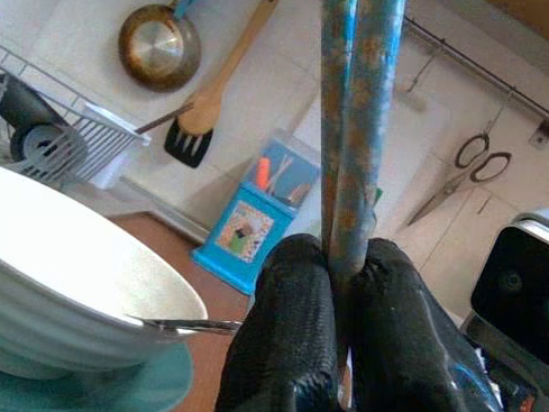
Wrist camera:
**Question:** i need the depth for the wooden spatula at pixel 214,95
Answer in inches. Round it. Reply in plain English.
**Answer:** Approximately 30in.

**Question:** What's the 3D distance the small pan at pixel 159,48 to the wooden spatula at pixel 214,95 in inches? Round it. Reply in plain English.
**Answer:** I'd say 5in.

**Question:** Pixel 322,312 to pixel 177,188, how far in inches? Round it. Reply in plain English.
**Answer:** Close to 31in.

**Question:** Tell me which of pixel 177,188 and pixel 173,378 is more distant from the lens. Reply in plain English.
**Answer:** That would be pixel 177,188.

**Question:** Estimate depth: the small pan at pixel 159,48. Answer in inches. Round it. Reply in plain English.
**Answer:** About 30in.

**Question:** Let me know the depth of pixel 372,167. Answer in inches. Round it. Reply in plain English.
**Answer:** Around 3in.

